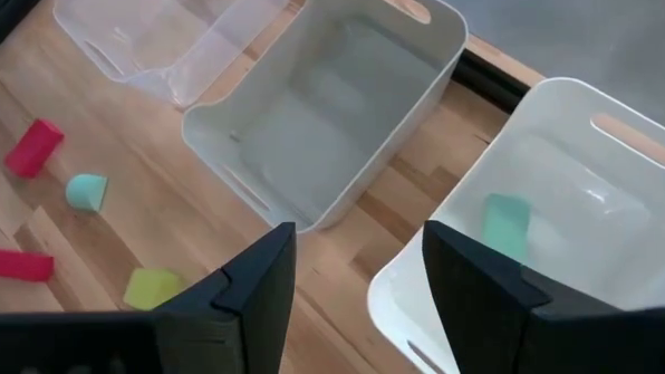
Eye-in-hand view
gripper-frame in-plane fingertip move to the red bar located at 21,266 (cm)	32 to the left, then 16 down
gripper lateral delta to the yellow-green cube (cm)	16 to the left
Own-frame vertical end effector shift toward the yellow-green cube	down
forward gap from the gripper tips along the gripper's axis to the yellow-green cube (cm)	16
